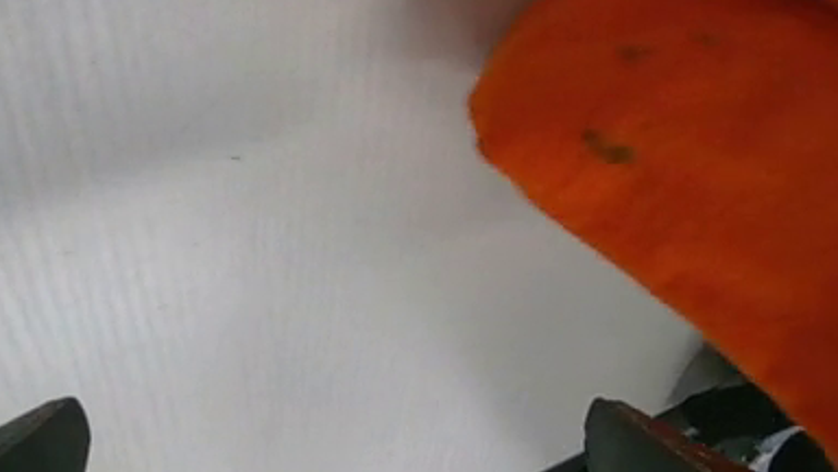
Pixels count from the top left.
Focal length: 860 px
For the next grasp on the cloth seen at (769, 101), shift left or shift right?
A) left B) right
B) right
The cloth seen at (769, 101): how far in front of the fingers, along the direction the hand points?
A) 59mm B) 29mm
A) 59mm
